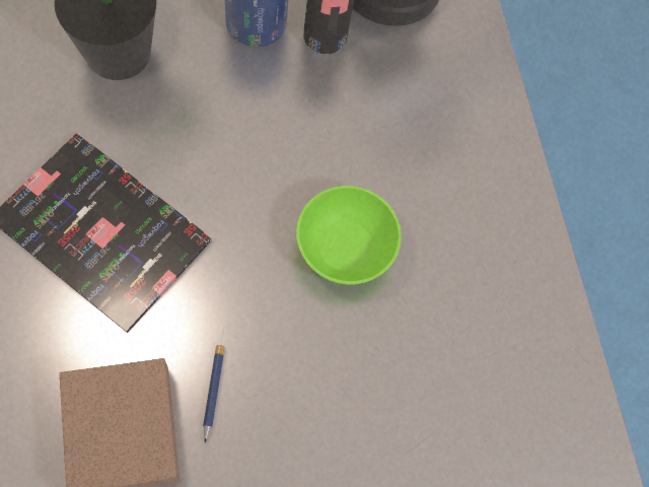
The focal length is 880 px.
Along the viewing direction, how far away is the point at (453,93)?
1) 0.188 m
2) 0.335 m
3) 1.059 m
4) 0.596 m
3
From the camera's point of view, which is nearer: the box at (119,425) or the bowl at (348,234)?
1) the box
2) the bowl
1
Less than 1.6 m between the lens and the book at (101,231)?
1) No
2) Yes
2
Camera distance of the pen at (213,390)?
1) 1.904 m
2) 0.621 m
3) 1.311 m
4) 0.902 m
4
